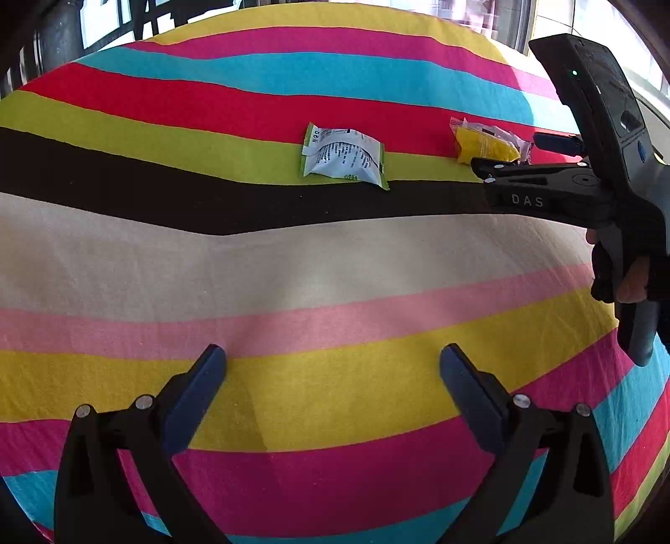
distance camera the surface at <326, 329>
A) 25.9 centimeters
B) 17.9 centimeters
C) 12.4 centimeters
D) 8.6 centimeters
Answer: C)
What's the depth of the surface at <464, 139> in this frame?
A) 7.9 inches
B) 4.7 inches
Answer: A)
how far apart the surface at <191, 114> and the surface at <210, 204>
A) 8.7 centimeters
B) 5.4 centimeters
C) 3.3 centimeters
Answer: A)
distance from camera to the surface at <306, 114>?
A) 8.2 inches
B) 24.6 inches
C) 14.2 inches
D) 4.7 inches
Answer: A)
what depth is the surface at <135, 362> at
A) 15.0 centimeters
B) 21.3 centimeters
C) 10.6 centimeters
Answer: C)
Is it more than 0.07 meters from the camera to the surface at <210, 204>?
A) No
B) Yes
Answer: B)
